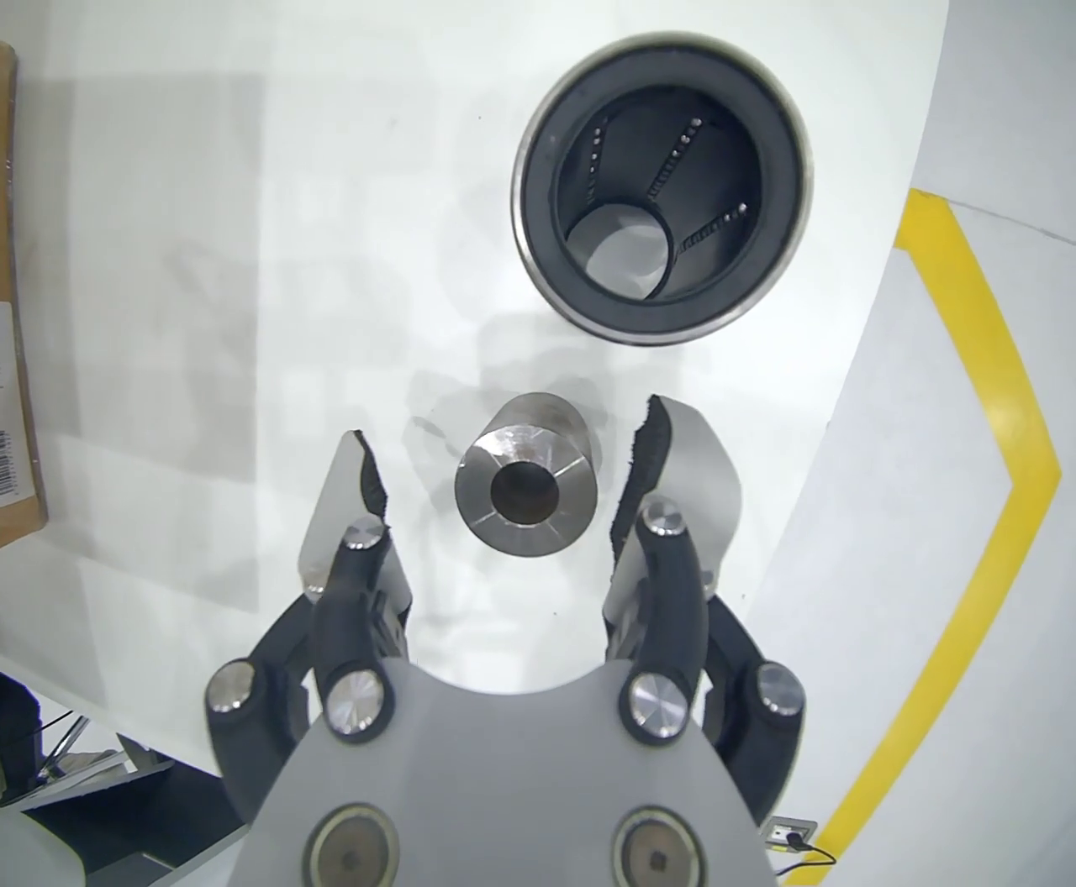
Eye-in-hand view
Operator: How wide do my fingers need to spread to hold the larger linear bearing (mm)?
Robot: 49 mm
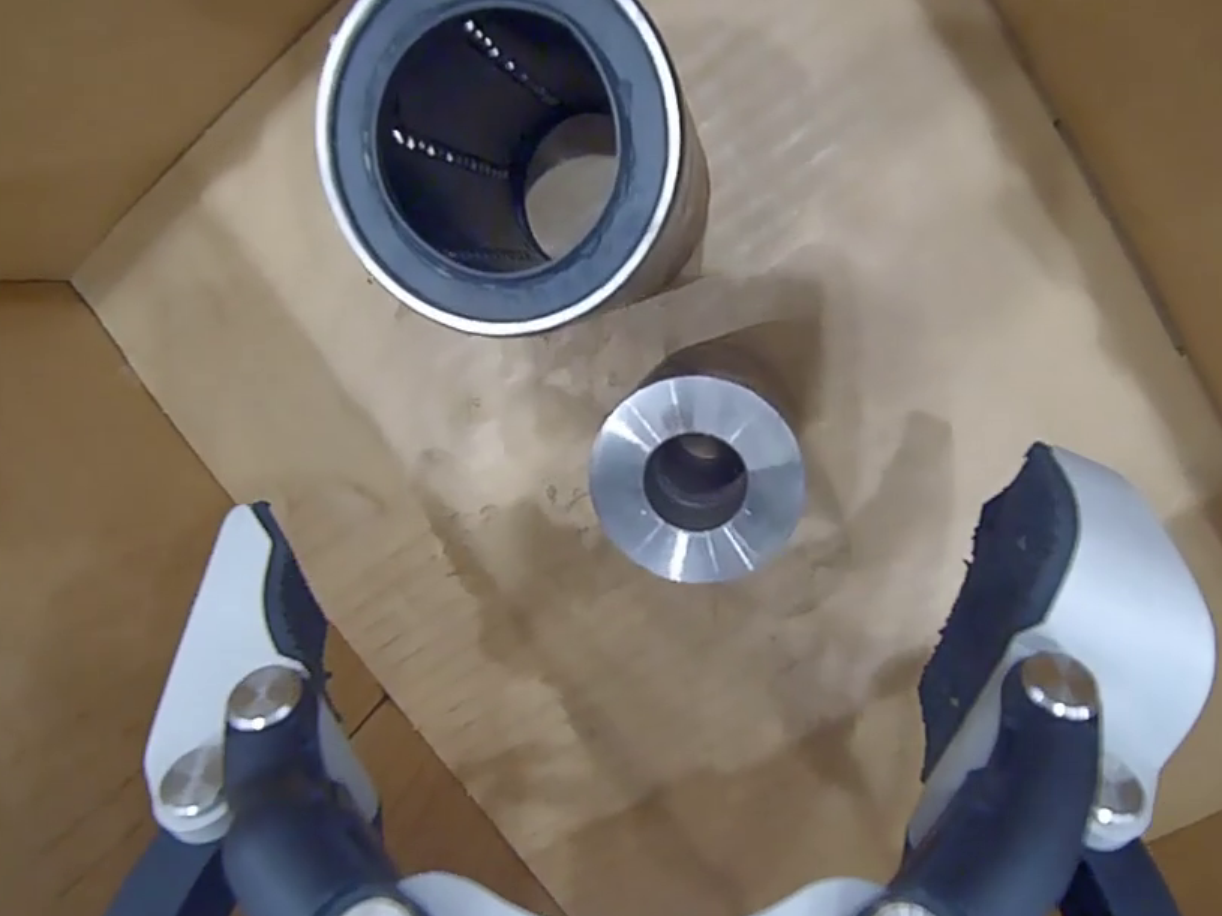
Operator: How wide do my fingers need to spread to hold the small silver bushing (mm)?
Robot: 38 mm
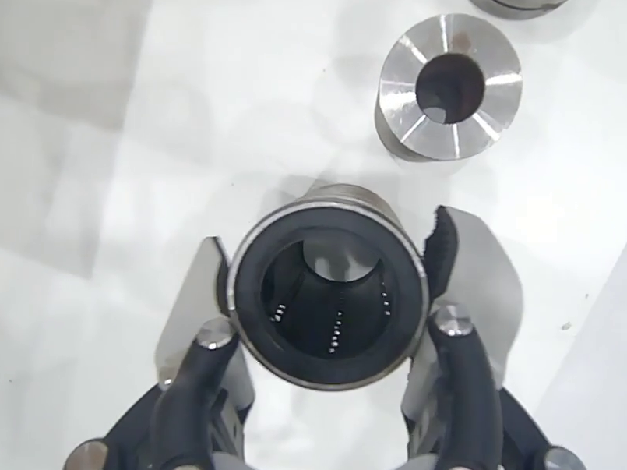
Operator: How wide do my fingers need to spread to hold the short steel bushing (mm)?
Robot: 38 mm
